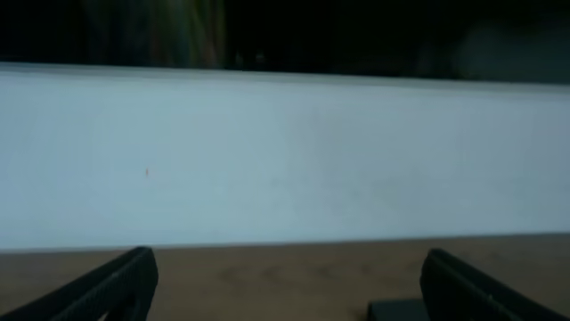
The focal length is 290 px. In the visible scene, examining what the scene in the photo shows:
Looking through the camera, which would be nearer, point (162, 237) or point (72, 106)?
point (72, 106)

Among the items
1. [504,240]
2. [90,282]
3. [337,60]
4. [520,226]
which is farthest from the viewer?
[520,226]

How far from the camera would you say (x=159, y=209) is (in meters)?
0.638

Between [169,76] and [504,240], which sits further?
[504,240]

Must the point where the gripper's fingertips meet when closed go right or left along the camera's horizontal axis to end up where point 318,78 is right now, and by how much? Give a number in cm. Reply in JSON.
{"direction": "right", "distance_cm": 6.4}

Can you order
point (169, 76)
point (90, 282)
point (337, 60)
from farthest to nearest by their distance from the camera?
point (337, 60)
point (169, 76)
point (90, 282)

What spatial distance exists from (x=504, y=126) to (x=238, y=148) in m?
0.621

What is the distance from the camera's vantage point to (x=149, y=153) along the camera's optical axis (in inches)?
23.60

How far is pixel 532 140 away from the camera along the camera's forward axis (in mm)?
698

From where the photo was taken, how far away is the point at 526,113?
26.50 inches

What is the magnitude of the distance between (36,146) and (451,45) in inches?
34.65

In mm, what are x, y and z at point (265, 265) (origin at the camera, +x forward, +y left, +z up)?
(609, 45, -219)

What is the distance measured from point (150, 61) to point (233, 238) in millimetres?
418

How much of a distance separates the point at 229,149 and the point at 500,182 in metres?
0.674

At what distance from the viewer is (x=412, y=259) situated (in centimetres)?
64.5

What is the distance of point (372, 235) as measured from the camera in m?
0.721

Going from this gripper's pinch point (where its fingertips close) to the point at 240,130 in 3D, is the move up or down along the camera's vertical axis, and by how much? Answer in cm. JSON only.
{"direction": "up", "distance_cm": 9.8}

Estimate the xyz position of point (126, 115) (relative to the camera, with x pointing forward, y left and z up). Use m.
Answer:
(0.574, 0.320, 0.091)

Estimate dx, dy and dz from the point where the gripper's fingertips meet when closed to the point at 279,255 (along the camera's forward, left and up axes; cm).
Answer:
(54.4, 1.7, -17.4)

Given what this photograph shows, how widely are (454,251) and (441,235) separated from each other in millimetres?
64

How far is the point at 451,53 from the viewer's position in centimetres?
61.7

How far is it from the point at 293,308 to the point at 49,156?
0.566 meters

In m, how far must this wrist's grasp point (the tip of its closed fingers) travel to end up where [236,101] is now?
0.526

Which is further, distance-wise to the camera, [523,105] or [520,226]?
[520,226]

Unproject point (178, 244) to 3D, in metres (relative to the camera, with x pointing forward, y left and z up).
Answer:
(0.662, 0.250, -0.192)

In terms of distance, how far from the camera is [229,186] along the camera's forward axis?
0.638 metres

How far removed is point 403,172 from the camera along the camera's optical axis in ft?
2.218
